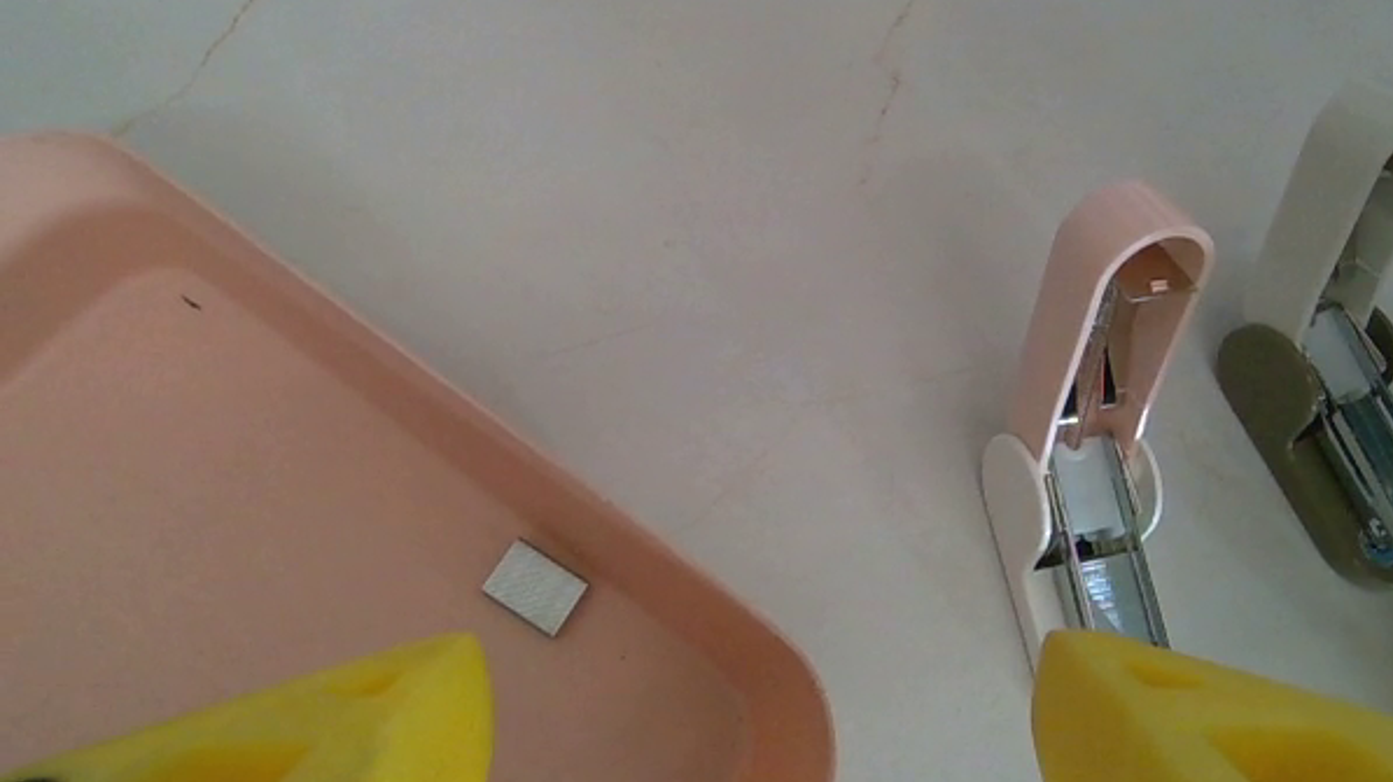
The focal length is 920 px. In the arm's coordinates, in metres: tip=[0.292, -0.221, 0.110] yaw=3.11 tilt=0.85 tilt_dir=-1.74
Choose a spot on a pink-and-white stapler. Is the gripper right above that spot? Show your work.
Pink-and-white stapler: at (1097, 479)
Where the gripper would land: (692, 696)
Offset right in the image: about 0.079 m
Offset up in the image: about 0.040 m
Image right, in the arm's axes = (cos(yaw), sin(yaw)) = (cos(3.11), sin(3.11)) = (-1.000, 0.032)
Image up, in the arm's axes = (-sin(yaw), cos(yaw)) = (-0.032, -1.000)
Move = offset right * image right + offset up * image up = 0.079 * (-1.000, 0.032) + 0.040 * (-0.032, -1.000) = (-0.080, -0.037) m
New position = tip + move = (0.292, -0.221) + (-0.080, -0.037) = (0.212, -0.258) m
Distance to move = sqrt((-0.080)^2 + (-0.037)^2) = 0.088 m
Lined up (within 0.02 m)? 0.088 >= 0.02, so no
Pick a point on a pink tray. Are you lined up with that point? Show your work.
Pink tray: at (701, 596)
Where the gripper would land: (692, 696)
Offset right in the image: about -0.001 m
Offset up in the image: about 0.015 m
Image right, in the arm's axes = (cos(yaw), sin(yaw)) = (cos(3.11), sin(3.11)) = (-1.000, 0.032)
Image up, in the arm's axes = (-sin(yaw), cos(yaw)) = (-0.032, -1.000)
Move = offset right * image right + offset up * image up = -0.001 * (-1.000, 0.032) + 0.015 * (-0.032, -1.000) = (0.001, -0.015) m
New position = tip + move = (0.292, -0.221) + (0.001, -0.015) = (0.293, -0.236) m
Distance to move = sqrt(0.001^2 + (-0.015)^2) = 0.015 m
Lined up (within 0.02 m)? 0.015 < 0.02, so yes
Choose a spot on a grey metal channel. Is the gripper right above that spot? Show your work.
Grey metal channel: at (1349, 409)
Where the gripper would land: (692, 696)
Offset right in the image: about 0.139 m
Offset up in the image: about 0.056 m
Image right, in the arm's axes = (cos(yaw), sin(yaw)) = (cos(3.11), sin(3.11)) = (-1.000, 0.032)
Image up, in the arm's axes = (-sin(yaw), cos(yaw)) = (-0.032, -1.000)
Move = offset right * image right + offset up * image up = 0.139 * (-1.000, 0.032) + 0.056 * (-0.032, -1.000) = (-0.141, -0.052) m
New position = tip + move = (0.292, -0.221) + (-0.141, -0.052) = (0.151, -0.273) m
Distance to move = sqrt((-0.141)^2 + (-0.052)^2) = 0.150 m
Lined up (within 0.02 m)? 0.150 >= 0.02, so no
